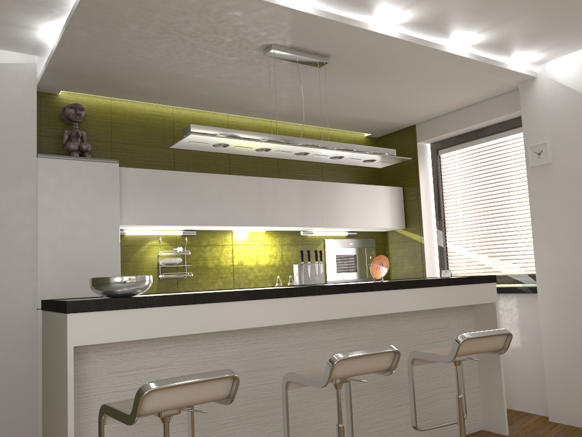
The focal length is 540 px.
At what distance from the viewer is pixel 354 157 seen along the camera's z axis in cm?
373

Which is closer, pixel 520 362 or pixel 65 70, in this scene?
pixel 65 70

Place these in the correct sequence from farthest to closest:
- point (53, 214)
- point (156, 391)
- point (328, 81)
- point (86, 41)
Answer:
point (328, 81) > point (53, 214) > point (86, 41) > point (156, 391)

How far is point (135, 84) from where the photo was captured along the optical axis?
4.06 m

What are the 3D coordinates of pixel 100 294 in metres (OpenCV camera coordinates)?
(-0.95, 0.38, 2.74)

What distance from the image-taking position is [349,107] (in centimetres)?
485

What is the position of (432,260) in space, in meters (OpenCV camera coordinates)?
(1.42, 0.42, 5.42)

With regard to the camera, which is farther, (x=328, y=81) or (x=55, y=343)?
(x=328, y=81)

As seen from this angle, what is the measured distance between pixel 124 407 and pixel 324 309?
1.36 meters

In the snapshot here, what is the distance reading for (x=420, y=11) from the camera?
130 inches

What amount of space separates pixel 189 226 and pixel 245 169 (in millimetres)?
919

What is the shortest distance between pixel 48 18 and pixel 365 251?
143 inches

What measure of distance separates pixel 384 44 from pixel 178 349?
229 centimetres

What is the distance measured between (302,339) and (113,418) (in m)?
1.32

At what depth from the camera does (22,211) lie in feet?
11.6

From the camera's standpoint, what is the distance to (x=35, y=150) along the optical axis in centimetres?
362

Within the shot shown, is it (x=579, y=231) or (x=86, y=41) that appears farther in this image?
(x=579, y=231)

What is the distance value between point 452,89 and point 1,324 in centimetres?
374

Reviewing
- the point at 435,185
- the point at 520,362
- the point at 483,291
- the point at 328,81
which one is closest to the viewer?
the point at 483,291

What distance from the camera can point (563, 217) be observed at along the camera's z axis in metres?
4.07

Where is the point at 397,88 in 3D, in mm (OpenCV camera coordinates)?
(859, -1050, 4401)

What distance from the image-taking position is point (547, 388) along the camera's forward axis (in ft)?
13.6

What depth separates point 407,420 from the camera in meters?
3.61
